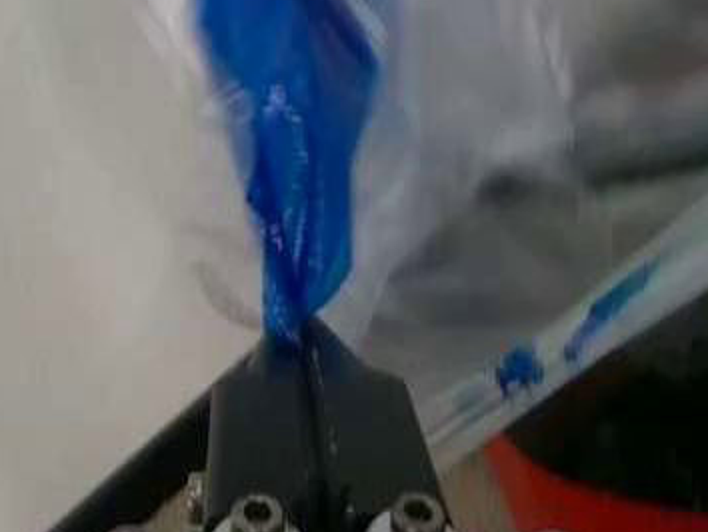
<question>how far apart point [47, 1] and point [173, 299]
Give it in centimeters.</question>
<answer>18.5 cm.</answer>
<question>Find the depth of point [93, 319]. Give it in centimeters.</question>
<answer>48.1 cm.</answer>
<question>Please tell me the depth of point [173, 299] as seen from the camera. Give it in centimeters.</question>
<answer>50.4 cm.</answer>
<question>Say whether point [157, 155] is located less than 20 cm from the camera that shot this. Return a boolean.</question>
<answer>False</answer>
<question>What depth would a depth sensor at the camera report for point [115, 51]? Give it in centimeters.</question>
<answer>44.1 cm.</answer>
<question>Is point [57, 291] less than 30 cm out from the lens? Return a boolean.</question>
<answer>False</answer>
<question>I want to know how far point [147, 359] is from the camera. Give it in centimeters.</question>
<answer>50.8 cm.</answer>
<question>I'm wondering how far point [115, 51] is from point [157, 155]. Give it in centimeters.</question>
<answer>6.2 cm.</answer>
